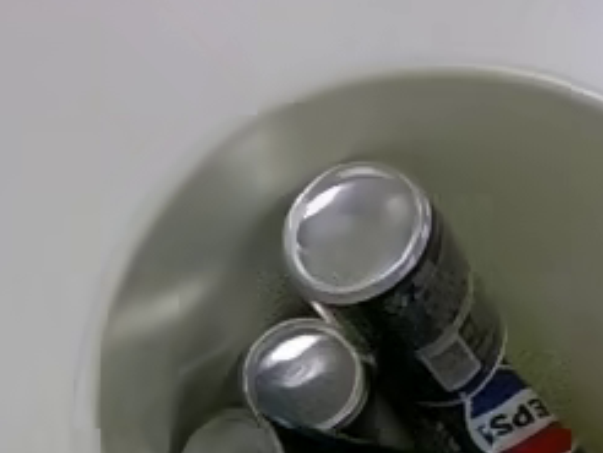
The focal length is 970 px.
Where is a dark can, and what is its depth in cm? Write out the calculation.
Location: (373, 248)
Edges: (350, 324), (450, 233)
Size in the image = √((450 - 350)² + (324 - 233)²) = 135 px
True size ≈ 4.6 cm
Depth = focal length · true size / size in the image = 970 · 4.6 / 135 = 33.1 cm
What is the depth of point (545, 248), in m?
0.36
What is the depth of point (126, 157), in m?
0.55
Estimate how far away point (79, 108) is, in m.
0.57
